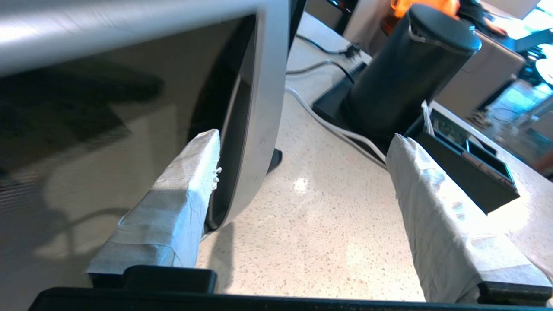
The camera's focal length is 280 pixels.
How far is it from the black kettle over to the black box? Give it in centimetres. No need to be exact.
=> It comes to 18 centimetres.
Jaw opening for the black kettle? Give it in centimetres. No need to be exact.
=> That'd be about 11 centimetres.
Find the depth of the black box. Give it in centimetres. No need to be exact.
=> Its depth is about 42 centimetres.
